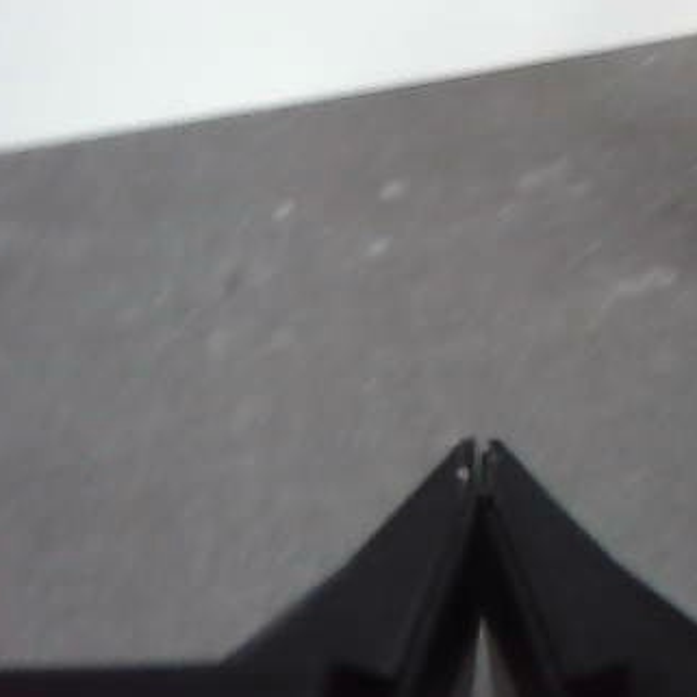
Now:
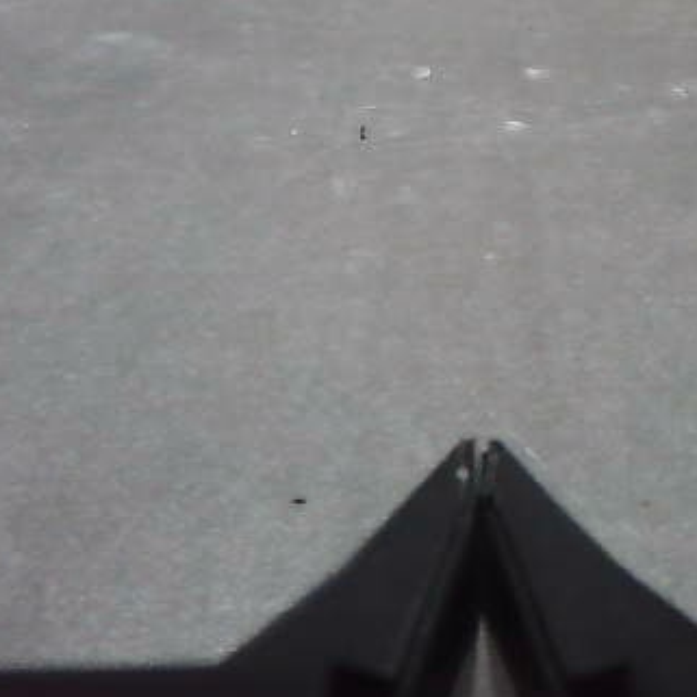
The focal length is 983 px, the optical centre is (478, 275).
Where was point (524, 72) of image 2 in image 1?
[381, 192]
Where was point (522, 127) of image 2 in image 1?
[385, 247]
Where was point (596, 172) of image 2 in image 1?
[462, 279]
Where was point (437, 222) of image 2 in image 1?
[317, 361]
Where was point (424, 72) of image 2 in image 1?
[285, 210]
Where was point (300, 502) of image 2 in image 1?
hidden
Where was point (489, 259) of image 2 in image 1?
[372, 388]
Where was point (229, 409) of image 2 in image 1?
[133, 601]
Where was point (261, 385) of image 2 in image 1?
[163, 568]
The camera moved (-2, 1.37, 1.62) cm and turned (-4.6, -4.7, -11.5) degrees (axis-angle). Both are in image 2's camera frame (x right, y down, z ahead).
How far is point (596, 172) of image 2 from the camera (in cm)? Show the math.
Same point in image 1: (462, 279)
Lens distortion: small
Without the rotation = (462, 279) rotated by (4.6, 4.7, 11.5) degrees = (550, 205)
Disparity in x = 550 - 596 = -46 px
Pixels from centre = 550 - 478 = 72 px
Depth = (focal length × move right - pixels from centre × move ahead) / disparity = (983 × (-2) - 72 × 1.62) / (-46) = (-1966 - 116.64) / (-46) = -2082.64 / (-46) = 45.3 cm
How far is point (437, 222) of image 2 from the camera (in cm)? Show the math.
Same point in image 1: (317, 361)
Lens distortion: small
Without the rotation = (317, 361) rotated by (4.6, 4.7, 11.5) degrees = (393, 257)
Disparity in x = 393 - 437 = -44 px
Pixels from centre = 393 - 478 = -85 px
Depth = (focal length × move right - pixels from centre × move ahead) / disparity = (983 × (-2) - (-85) × 1.62) / (-44) = (-1966 - (-137.7)) / (-44) = -1828.3 / (-44) = 41.6 cm
